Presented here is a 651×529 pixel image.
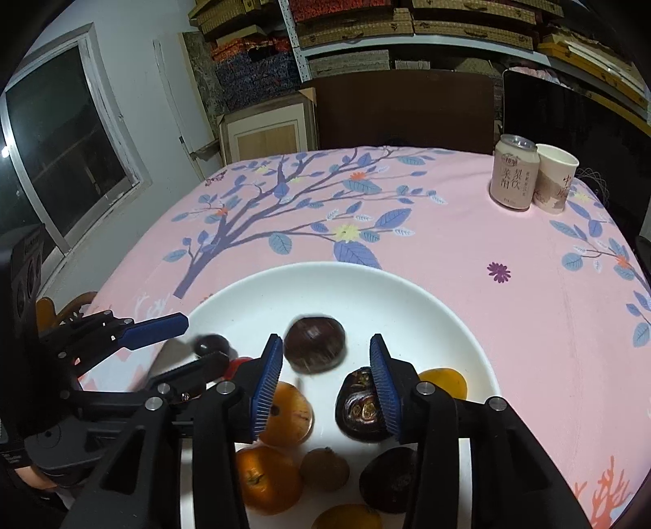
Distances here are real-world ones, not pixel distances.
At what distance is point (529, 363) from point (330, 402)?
159 mm

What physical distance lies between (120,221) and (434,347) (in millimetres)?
1405

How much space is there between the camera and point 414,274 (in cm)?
22.6

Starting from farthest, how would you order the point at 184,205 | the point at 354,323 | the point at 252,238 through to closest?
1. the point at 184,205
2. the point at 252,238
3. the point at 354,323

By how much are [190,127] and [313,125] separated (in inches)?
29.77

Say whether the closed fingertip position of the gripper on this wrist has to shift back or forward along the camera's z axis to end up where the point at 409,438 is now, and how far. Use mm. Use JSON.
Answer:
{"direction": "back", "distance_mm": 68}

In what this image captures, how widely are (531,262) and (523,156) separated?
0.13 m

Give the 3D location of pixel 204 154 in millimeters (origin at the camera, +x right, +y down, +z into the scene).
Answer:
(-760, -758, 1270)

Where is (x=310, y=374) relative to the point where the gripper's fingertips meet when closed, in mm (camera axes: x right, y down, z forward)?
(-14, 34, 45)

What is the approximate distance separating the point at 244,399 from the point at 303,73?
4.499 ft

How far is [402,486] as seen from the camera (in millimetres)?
94

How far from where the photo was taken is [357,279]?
19.5 centimetres

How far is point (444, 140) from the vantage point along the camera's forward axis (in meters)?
0.90

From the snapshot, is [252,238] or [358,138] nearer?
[252,238]

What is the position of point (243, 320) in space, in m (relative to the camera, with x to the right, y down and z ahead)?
(-0.073, 0.038, 0.209)

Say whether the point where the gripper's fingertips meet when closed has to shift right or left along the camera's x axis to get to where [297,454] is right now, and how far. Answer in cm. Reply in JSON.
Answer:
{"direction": "left", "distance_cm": 2.1}

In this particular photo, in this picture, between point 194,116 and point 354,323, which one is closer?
point 354,323

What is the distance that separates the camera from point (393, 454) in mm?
109

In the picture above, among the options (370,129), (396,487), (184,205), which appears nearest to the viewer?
(396,487)

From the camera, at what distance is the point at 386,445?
0.13 meters

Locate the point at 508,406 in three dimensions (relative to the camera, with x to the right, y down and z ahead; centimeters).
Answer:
(6.1, 4.4, 6.0)

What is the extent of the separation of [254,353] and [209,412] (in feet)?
0.45

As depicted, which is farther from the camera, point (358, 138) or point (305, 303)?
point (358, 138)

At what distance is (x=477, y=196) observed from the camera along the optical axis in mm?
288

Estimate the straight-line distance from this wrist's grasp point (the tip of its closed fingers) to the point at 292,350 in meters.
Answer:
0.04

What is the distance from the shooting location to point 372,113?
3.110 feet

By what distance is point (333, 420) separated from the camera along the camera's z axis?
0.484ft
